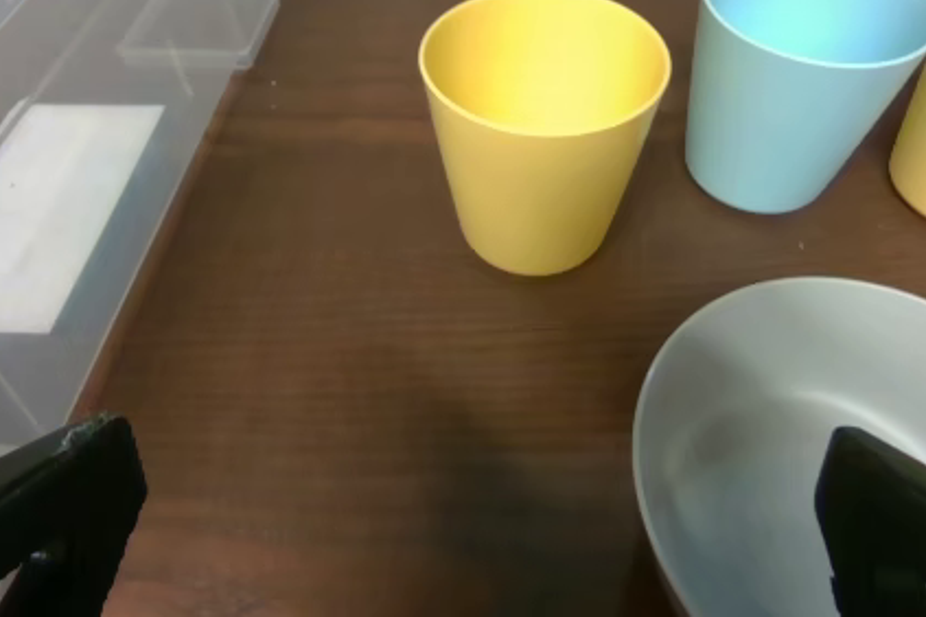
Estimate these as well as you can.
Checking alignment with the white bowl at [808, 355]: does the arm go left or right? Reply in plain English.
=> Aligning the TCP with the white bowl requires a shift to the right.
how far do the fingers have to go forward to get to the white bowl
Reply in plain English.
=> In the gripper's forward direction, the gap from the tips to the white bowl measures 11.0 centimeters.
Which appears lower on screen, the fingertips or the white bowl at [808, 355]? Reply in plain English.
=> The fingertips are lower in the image.
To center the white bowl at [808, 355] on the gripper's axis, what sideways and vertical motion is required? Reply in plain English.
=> The sideways and vertical offset from the gripper's axis to the white bowl at [808, 355] is 10.4 centimeters right and 5.7 centimeters down.
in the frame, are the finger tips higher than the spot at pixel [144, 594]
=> Yes.
